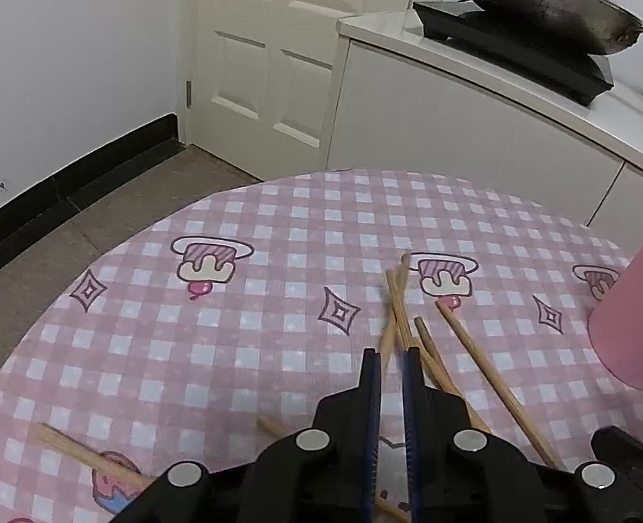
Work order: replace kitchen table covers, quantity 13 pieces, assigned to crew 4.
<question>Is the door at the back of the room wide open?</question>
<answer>No, the door looks closed.</answer>
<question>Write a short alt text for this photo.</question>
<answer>Robot gripper over wooden sticks on a pink checked tablecloth</answer>
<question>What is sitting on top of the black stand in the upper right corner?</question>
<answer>It is a dark, rounded pan that looks like a wok.</answer>
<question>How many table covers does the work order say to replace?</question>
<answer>13 pieces</answer>
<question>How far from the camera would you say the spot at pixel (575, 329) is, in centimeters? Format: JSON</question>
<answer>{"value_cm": 24.1}</answer>
